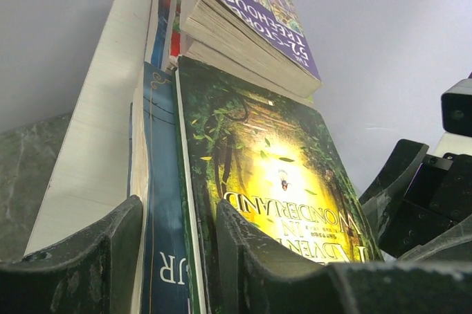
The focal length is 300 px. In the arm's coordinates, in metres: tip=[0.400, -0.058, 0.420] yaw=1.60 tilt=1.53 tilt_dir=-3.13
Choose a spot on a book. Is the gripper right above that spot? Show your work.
Book: at (243, 36)
Where the gripper would land: (180, 202)
Error right in the image ~ 0.033 m
Error up in the image ~ 0.134 m
Image right, in the arm's axes = (cos(yaw), sin(yaw)) = (cos(1.60), sin(1.60)) = (-0.029, 1.000)
Image up, in the arm's axes = (-sin(yaw), cos(yaw)) = (-1.000, -0.029)
Move = error right * image right + error up * image up = 0.033 * (-0.029, 1.000) + 0.134 * (-1.000, -0.029) = (-0.135, 0.029) m
New position = tip + move = (0.400, -0.058) + (-0.135, 0.029) = (0.265, -0.029) m
Distance to move = sqrt((-0.135)**2 + 0.029**2) = 0.138 m
Lined up (within 0.02 m)? 0.138 >= 0.02, so no
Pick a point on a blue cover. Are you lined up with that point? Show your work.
Blue cover: at (165, 283)
Where the gripper would land: (180, 202)
Error right in the image ~ -0.004 m
Error up in the image ~ -0.040 m
Image right, in the arm's axes = (cos(yaw), sin(yaw)) = (cos(1.60), sin(1.60)) = (-0.029, 1.000)
Image up, in the arm's axes = (-sin(yaw), cos(yaw)) = (-1.000, -0.029)
Move = error right * image right + error up * image up = -0.004 * (-0.029, 1.000) + (-0.040) * (-1.000, -0.029) = (0.040, -0.003) m
New position = tip + move = (0.400, -0.058) + (0.040, -0.003) = (0.440, -0.061) m
Distance to move = sqrt(0.040**2 + (-0.003)**2) = 0.040 m
Lined up (within 0.02 m)? 0.040 >= 0.02, so no
